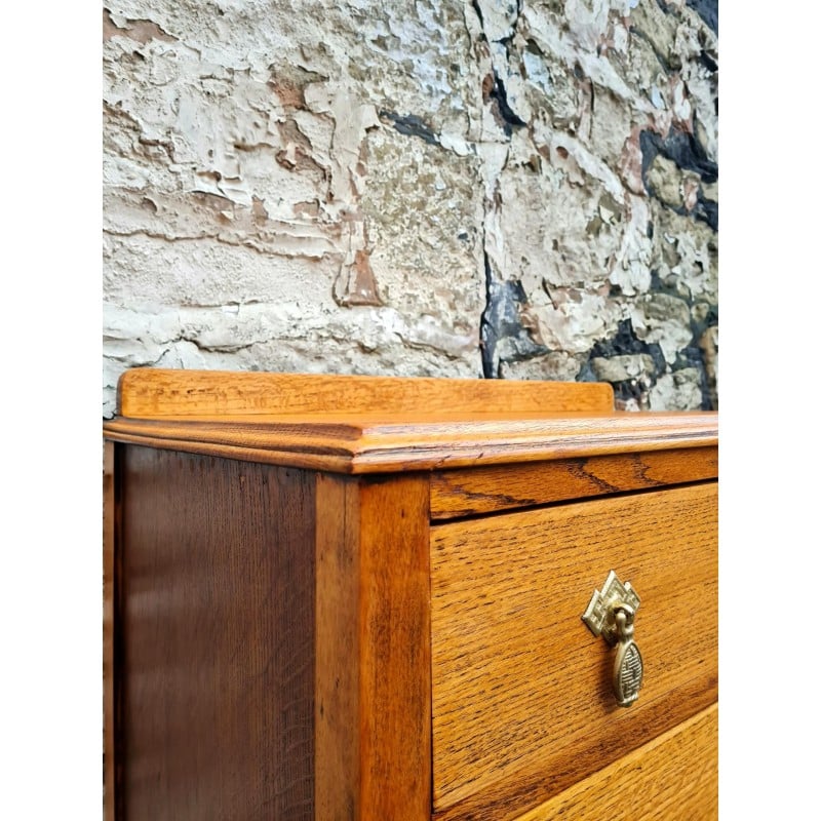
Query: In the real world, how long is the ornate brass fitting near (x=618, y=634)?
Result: approx. 8.3 cm
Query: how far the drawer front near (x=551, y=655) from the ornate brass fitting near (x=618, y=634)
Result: approx. 5.9 cm
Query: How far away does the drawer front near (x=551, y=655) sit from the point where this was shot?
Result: approx. 65.0 cm
